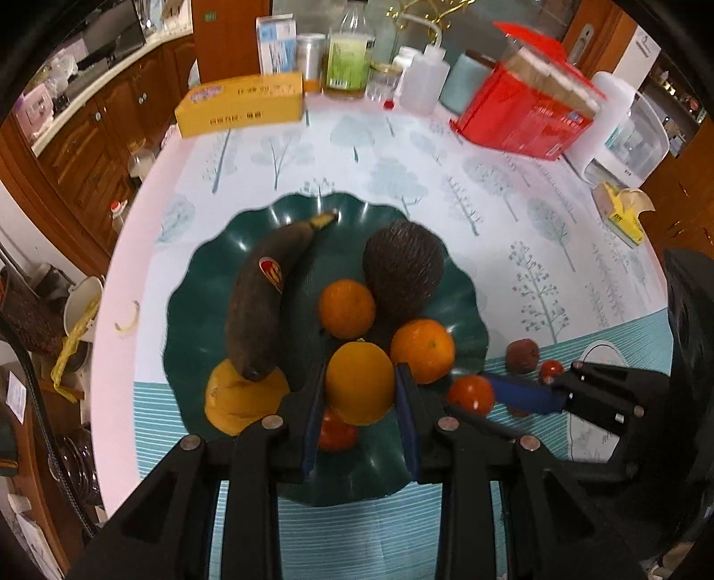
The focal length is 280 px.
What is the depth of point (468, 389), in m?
0.133
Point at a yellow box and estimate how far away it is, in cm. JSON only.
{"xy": [241, 105], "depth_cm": 27.0}
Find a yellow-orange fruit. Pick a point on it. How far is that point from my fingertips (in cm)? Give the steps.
Where the fingertips would meet: pixel (355, 374), depth ≈ 13.1 cm
Yellow-orange fruit: pixel (359, 387), depth ≈ 10.0 cm
Forward = object depth - fingertip depth = 10.0 - 13.1 = -3.1 cm
Right of the fingertips ≈ 0.2 cm
Down from the fingertips ≈ -0.3 cm
Total distance = √(forward² + right² + down²) = √((-3.1)² + 0.2² + (-0.3)²) = 3.1 cm
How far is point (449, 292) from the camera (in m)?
0.217
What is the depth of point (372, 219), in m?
0.229
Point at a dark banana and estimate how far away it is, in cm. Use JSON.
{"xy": [263, 308], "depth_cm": 14.8}
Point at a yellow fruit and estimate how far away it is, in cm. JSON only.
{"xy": [243, 404], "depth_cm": 12.9}
